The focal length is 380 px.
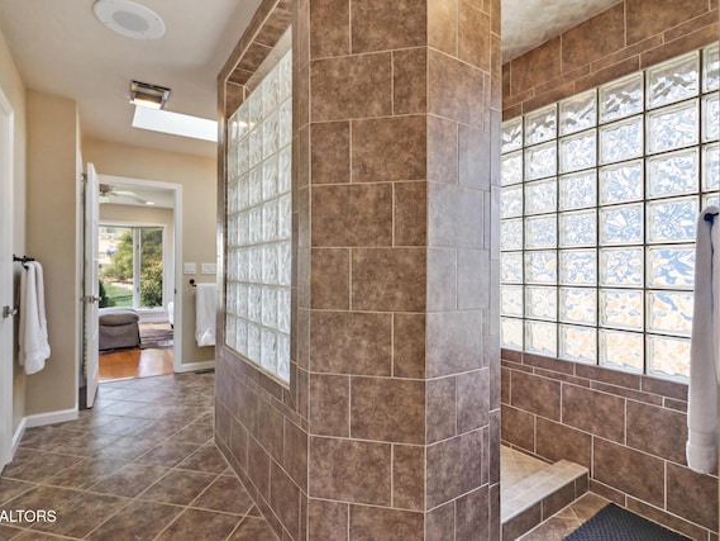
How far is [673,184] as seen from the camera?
1816mm

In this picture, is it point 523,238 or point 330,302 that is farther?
point 523,238

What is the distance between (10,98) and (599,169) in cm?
340

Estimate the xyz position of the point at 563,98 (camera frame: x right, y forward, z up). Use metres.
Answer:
(1.16, 2.22, 0.98)

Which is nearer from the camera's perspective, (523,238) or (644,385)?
(644,385)

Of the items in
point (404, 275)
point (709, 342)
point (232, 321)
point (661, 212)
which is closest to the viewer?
point (709, 342)

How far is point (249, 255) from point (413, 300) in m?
1.11

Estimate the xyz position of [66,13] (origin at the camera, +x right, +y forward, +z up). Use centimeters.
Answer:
(-150, 190, 131)

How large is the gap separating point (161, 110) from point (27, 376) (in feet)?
8.00

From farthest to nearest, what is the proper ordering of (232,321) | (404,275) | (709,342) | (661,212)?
(232,321) → (661,212) → (404,275) → (709,342)

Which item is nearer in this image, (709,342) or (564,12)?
(709,342)

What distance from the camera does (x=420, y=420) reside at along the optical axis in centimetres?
125

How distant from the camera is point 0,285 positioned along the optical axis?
2.03 m

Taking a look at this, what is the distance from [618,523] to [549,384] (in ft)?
2.26

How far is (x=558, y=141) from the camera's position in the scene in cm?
227

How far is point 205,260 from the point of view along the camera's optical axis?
4.37 meters

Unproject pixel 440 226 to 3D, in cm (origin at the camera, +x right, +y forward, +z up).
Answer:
(26, 127, 15)

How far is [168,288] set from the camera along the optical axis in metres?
8.18

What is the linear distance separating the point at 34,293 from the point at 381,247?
250cm

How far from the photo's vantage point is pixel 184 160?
4.18m

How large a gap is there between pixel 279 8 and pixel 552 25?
1.49 metres

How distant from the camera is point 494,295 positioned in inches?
56.6

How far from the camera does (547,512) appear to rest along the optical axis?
6.04ft
